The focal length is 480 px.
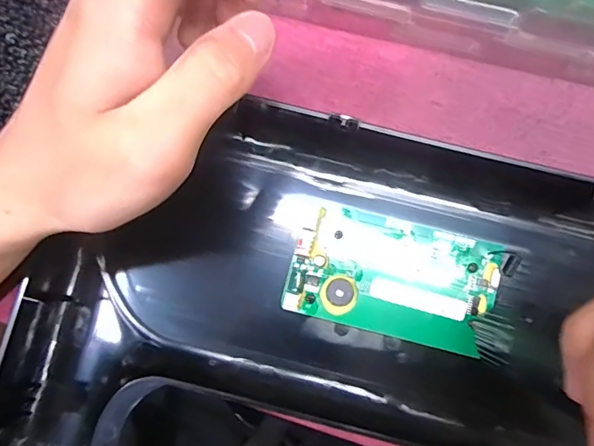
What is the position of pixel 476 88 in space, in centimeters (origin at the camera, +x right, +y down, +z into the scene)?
(10.3, -7.7, 27.4)

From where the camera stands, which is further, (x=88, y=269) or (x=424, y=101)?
(x=424, y=101)

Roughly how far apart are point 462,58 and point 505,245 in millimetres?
110

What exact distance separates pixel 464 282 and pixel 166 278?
0.16 meters

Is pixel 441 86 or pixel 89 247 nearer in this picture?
pixel 89 247

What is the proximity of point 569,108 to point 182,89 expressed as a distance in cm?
23.3

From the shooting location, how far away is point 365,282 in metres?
0.25

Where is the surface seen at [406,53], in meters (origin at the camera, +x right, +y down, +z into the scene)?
(0.063, -0.098, 0.277)

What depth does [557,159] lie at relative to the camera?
26.7 centimetres

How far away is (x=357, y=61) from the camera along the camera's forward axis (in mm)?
276

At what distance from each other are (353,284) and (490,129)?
0.385 ft

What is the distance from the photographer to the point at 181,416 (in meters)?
0.44

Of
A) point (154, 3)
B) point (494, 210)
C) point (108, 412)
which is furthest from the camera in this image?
point (494, 210)

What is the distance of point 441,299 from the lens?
0.24 metres

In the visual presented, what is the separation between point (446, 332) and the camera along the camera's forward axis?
0.784ft

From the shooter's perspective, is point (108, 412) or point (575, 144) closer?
point (108, 412)

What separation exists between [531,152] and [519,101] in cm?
3.0

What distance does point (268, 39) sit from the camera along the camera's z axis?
0.15 meters

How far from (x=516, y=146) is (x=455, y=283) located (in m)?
0.09

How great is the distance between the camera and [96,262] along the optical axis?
0.25 metres

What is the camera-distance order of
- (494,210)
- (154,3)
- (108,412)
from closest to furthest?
1. (154,3)
2. (108,412)
3. (494,210)

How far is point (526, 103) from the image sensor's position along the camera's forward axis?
27.3cm

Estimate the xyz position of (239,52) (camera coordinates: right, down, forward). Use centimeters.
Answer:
(-1.7, -5.1, 14.4)
